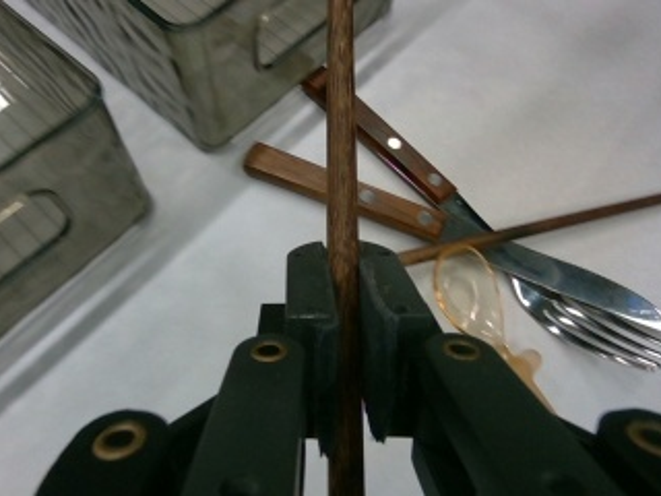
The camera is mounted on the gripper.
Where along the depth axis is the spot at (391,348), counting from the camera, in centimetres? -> roughly 7 centimetres
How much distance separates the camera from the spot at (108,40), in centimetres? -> roughly 20 centimetres
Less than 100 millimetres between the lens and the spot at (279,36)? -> nope
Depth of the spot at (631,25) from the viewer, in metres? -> roughly 0.28 metres
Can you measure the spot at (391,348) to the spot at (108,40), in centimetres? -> roughly 20 centimetres
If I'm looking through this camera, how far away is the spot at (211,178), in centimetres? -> roughly 22 centimetres
